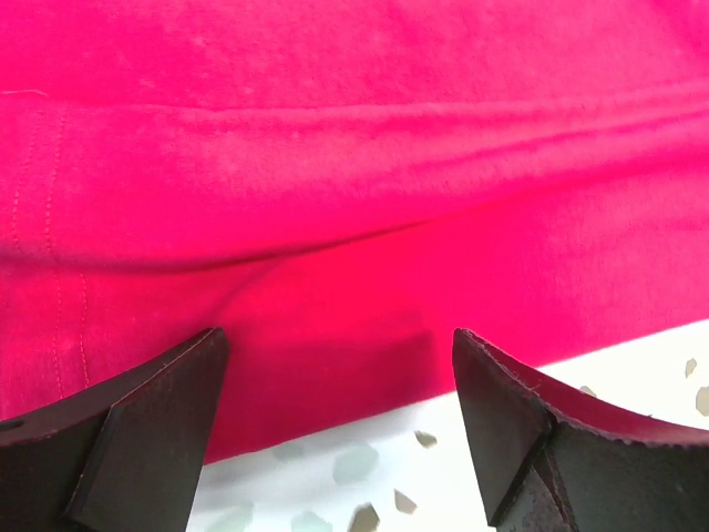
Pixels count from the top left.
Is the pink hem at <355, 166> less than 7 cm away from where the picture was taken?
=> Nope
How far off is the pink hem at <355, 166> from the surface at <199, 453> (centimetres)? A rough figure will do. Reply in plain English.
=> About 10 cm, straight-line.
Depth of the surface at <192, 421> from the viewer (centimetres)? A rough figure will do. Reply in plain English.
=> It's roughly 12 cm from the lens.
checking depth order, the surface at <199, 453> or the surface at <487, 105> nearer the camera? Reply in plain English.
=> It looks like the surface at <199, 453> is nearer.
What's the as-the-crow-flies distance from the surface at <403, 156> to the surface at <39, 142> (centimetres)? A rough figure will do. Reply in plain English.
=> ~11 cm
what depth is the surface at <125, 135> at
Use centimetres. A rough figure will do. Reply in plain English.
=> The surface at <125, 135> sits about 13 cm away.
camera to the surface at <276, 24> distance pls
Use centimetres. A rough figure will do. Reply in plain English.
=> The surface at <276, 24> sits about 14 cm away.
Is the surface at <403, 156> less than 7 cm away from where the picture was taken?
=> Nope
